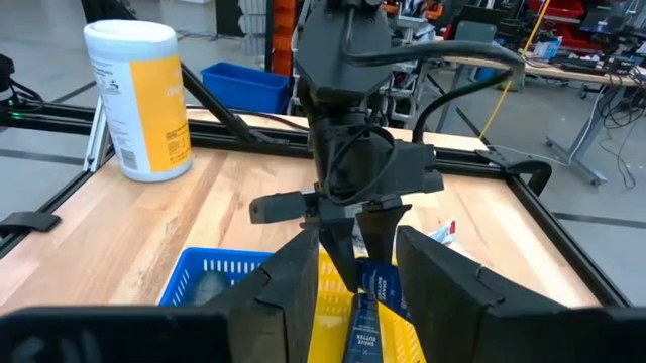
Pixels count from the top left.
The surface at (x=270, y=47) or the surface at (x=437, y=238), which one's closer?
the surface at (x=437, y=238)
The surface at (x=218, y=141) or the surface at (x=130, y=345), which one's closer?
the surface at (x=130, y=345)
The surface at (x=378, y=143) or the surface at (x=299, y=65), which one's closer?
the surface at (x=299, y=65)
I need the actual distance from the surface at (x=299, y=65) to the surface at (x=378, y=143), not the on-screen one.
~3.1 inches
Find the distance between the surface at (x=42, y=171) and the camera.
~69.9 inches
